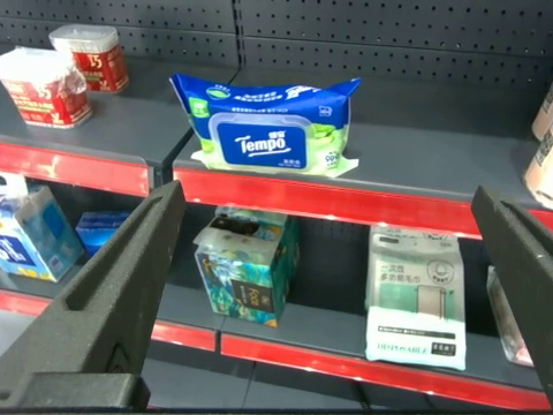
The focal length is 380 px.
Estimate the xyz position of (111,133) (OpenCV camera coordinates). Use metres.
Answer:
(-0.210, -0.095, 0.507)

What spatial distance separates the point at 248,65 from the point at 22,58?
317 millimetres

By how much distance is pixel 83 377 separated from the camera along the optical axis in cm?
6.7

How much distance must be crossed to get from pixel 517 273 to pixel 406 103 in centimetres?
50.5

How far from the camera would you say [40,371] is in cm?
6.9

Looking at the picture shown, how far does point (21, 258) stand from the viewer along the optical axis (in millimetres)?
784

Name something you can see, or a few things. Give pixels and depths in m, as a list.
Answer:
- white-green pack (419, 294): 0.675 m
- blue wipes pack (269, 125): 0.387 m
- teal box (244, 266): 0.610 m

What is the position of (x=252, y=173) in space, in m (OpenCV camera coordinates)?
(-0.025, -0.038, 0.435)

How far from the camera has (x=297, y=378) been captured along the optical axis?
3.346ft

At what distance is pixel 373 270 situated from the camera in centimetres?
71.6

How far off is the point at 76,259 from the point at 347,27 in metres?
0.706

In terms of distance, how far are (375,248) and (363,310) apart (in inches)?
4.95

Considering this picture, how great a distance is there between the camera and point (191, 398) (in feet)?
3.295

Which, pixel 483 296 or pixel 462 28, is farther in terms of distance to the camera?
pixel 483 296

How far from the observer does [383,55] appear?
0.594 m

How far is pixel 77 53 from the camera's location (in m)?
0.556

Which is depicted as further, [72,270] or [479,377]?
[72,270]

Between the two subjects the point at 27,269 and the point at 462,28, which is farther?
the point at 27,269
